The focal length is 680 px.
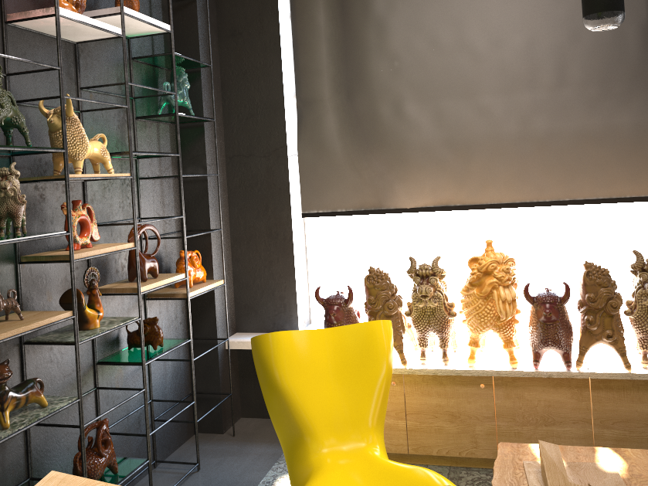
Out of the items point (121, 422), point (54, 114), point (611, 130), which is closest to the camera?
point (54, 114)

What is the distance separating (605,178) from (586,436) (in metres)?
1.40

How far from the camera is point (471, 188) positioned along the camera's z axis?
4097mm

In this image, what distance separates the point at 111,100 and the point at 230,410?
6.95 ft

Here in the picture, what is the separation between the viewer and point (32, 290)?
293cm

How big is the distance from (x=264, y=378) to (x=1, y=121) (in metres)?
1.50

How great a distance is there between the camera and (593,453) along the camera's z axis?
3032mm

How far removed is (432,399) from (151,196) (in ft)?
6.26

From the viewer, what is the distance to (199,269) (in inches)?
159

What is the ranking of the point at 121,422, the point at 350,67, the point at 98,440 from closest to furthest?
1. the point at 98,440
2. the point at 121,422
3. the point at 350,67

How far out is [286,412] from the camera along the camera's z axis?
9.82 ft

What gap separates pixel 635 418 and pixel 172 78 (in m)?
3.04

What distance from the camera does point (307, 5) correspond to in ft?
13.9

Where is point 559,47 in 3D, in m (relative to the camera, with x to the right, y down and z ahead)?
(1.36, -1.12, 3.88)

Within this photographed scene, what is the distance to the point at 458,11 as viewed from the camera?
4.00m

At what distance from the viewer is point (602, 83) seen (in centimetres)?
384

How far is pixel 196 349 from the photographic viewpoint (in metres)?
4.36

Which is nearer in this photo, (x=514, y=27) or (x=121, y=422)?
(x=121, y=422)

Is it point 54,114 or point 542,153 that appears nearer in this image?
point 54,114

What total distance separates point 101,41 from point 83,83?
0.97 ft

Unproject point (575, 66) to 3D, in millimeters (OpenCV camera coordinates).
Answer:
(1436, -1007, 3871)

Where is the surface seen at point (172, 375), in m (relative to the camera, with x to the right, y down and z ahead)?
(-0.90, 0.78, 4.12)

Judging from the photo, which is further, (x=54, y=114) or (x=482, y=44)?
(x=482, y=44)
